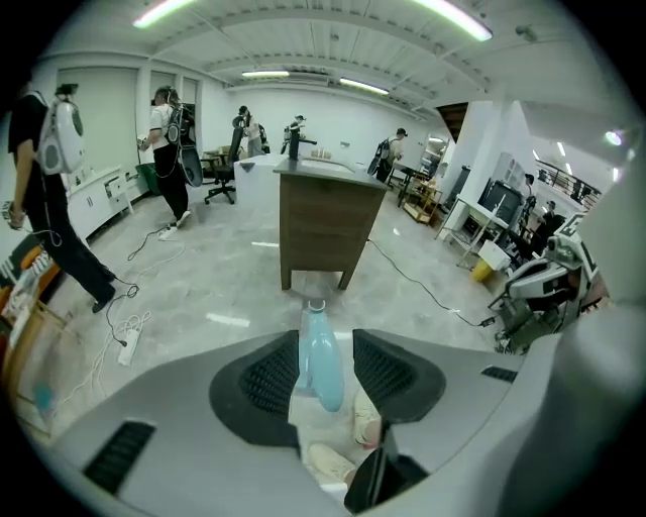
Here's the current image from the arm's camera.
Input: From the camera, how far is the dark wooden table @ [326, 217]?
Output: 70 centimeters
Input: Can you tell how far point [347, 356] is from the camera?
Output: 74 centimeters
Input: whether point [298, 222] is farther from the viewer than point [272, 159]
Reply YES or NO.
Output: NO
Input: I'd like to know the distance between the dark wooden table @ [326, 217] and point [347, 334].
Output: 67 centimeters
